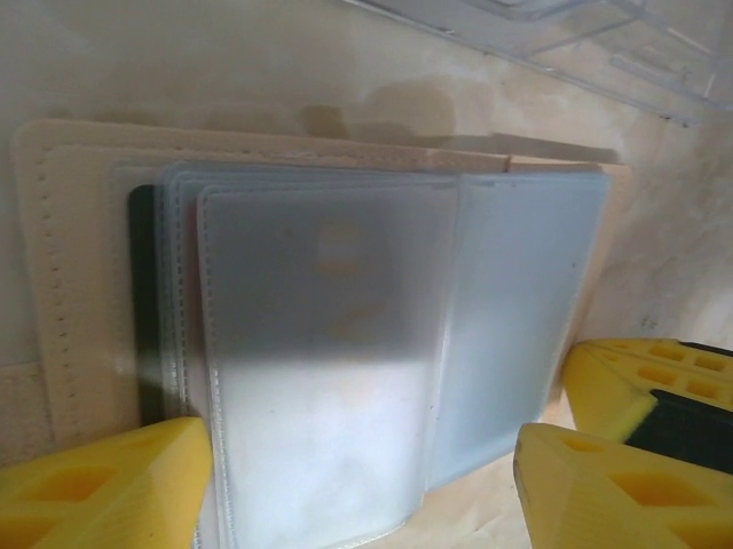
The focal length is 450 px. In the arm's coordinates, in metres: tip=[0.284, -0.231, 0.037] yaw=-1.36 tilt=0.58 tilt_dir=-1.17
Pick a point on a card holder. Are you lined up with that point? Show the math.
Card holder: at (81, 229)
Spot straight below the gripper: (331, 408)
Offset right in the image ≈ -0.041 m
Offset up in the image ≈ 0.046 m
Image right, in the arm's axes = (cos(yaw), sin(yaw)) = (cos(-1.36), sin(-1.36)) = (0.209, -0.978)
Image up, in the arm's axes = (-sin(yaw), cos(yaw)) = (0.978, 0.209)
Move = offset right * image right + offset up * image up = -0.041 * (0.209, -0.978) + 0.046 * (0.978, 0.209) = (0.036, 0.050) m
Goal = tip + move = (0.284, -0.231) + (0.036, 0.050) = (0.320, -0.181) m
Length of the move = sqrt(0.036^2 + 0.050^2) = 0.062 m
Lined up (within 0.02 m)? 0.062 >= 0.02, so no
